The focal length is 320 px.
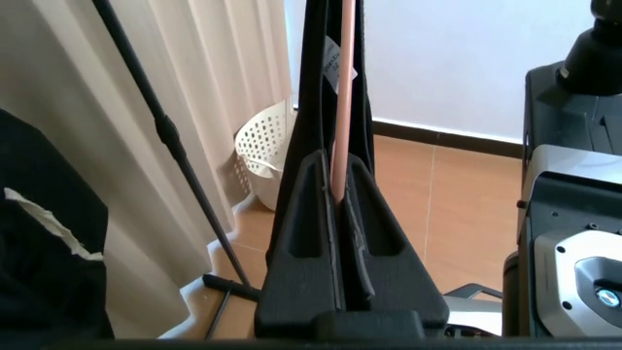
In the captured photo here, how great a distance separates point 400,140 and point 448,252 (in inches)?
26.61

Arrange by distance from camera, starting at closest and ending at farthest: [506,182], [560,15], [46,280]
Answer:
[46,280] → [560,15] → [506,182]

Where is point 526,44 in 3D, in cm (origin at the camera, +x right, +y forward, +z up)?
(80.9, 115.4, 48.5)

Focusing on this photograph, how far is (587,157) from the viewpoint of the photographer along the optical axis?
39.1 cm

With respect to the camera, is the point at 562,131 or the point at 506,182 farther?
the point at 506,182

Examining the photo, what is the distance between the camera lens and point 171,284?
109.4 centimetres

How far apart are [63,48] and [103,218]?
31.0cm

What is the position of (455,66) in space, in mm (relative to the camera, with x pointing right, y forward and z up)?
(618, 1311, 455)

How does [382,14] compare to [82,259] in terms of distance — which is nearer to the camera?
[82,259]

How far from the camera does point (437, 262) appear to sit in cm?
123.4

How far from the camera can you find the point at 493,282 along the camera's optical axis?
116.0 cm

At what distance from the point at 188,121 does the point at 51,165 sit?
18.69 inches

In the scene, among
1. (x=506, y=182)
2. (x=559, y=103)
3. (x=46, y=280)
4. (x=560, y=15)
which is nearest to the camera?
(x=46, y=280)

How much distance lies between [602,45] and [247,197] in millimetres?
1310

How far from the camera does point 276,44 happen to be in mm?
1296

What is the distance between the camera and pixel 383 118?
1649 millimetres

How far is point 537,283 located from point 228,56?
3.322ft

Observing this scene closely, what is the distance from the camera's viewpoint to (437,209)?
1402 millimetres

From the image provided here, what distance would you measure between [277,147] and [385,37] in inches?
26.79

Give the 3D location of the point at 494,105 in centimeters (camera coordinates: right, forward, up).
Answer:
(82.2, 137.8, 30.8)

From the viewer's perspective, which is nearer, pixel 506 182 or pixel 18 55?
pixel 18 55

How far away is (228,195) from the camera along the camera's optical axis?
130.7 centimetres

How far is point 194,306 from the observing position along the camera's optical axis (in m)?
1.20
